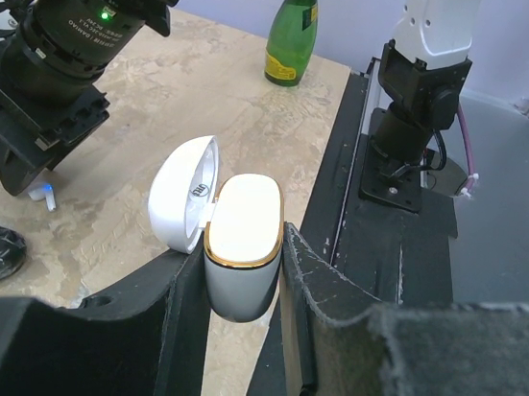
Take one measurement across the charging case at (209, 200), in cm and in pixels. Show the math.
Physical size ≈ 5.0 cm
Edges: (172, 153), (276, 285)
Size in pixels = √((276 - 172)² + (285 - 153)²) = 168 px
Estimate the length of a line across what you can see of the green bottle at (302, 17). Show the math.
Physical size ≈ 5.4 cm
Edges: (279, 12), (316, 21)
Size in pixels = √((316 - 279)² + (21 - 12)²) = 38 px
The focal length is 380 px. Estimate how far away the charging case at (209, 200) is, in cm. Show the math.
Distance from the camera = focal length × physical size / size in pixels = 380 × 5.0 / 168 = 11.3 cm
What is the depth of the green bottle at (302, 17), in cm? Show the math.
Distance from the camera = focal length × physical size / size in pixels = 380 × 5.4 / 38 = 54.0 cm
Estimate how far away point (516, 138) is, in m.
0.587
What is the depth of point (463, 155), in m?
0.520
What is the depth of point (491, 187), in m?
0.477
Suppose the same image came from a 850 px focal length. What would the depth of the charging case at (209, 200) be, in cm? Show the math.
Distance from the camera = focal length × physical size / size in pixels = 850 × 5.0 / 168 = 25.3 cm
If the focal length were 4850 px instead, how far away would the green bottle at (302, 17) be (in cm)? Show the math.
Distance from the camera = focal length × physical size / size in pixels = 4850 × 5.4 / 38 = 689.2 cm
